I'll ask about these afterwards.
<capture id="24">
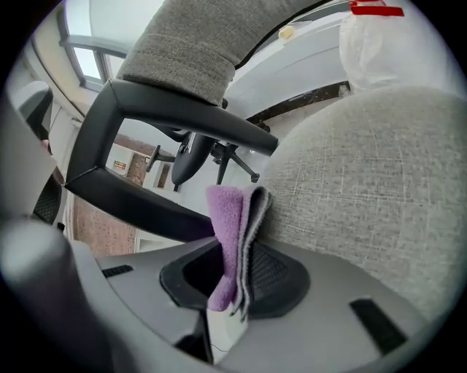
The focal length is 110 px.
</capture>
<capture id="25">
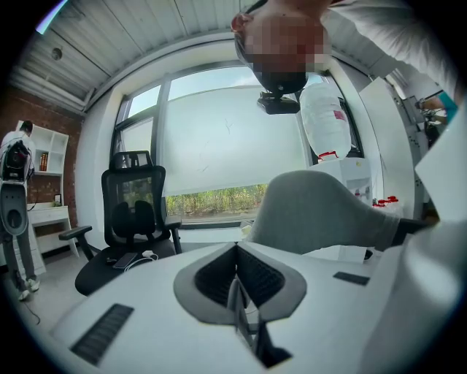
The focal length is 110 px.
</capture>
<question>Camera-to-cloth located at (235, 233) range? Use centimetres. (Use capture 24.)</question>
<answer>8.9</answer>
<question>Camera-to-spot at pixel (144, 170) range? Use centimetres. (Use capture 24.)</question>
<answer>202.0</answer>
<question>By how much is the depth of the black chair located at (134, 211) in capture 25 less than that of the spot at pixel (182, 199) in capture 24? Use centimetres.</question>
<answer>143.2</answer>
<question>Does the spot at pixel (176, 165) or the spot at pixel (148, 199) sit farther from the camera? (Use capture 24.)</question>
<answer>spot at pixel (176, 165)</answer>
